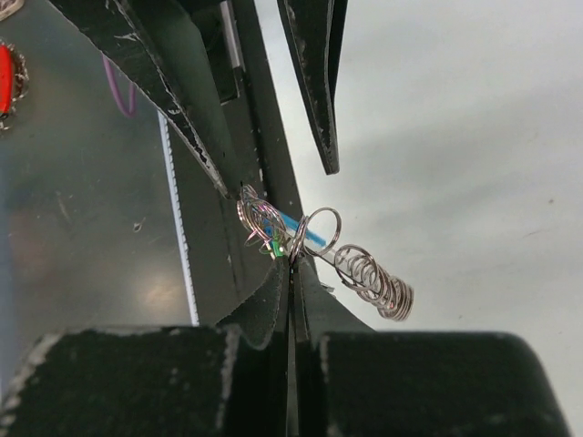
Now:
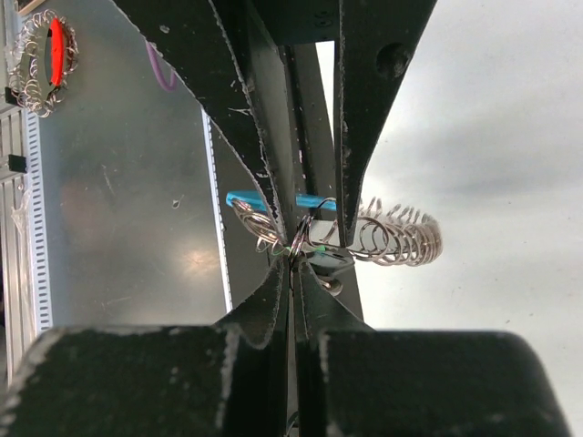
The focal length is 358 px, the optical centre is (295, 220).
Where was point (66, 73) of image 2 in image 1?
[15, 99]
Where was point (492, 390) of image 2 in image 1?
on the gripper
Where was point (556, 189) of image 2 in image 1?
[491, 194]
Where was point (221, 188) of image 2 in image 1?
[184, 209]
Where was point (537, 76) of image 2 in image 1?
[467, 96]
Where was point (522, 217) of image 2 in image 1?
[466, 220]
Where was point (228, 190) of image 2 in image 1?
[190, 212]
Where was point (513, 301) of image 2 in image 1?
[465, 297]
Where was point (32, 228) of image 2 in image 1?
out of view
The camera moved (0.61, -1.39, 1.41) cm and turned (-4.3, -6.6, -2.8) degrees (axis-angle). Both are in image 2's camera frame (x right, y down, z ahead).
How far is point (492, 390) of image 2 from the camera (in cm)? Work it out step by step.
Same point in image 1: it moves with the camera, so can't triangulate
Depth by eye: about 3.1 cm
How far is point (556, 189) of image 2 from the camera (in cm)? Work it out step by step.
Same point in image 1: (491, 194)
Lens distortion: small
Without the rotation = (491, 194) rotated by (4.3, 6.6, 2.8) degrees = (552, 175)
Shift in y = 175 - 189 = -14 px
Pixels from centre = 175 - 220 = -45 px
Depth = (focal length * move down - pixels from centre * move ahead) / shift = (358 * (-1.39) - (-45) * 1.41) / (-14) = (-497.62 - (-63.45)) / (-14) = -434.17 / (-14) = 31.0 cm
